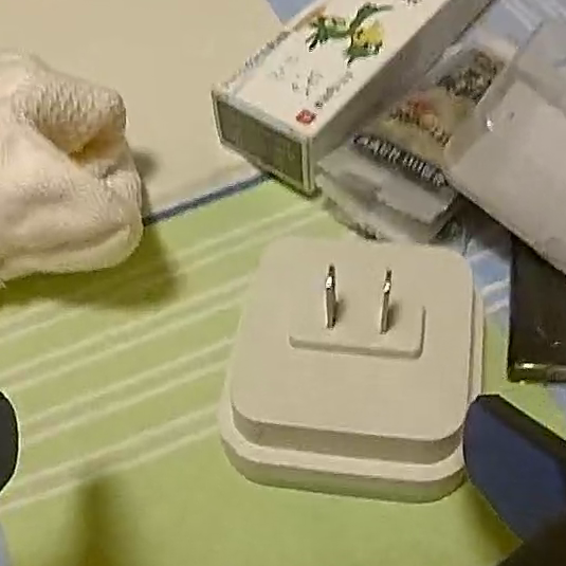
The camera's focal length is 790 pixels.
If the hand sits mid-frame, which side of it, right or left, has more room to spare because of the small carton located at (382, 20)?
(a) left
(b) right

a

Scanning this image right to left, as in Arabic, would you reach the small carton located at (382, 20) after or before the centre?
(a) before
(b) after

a

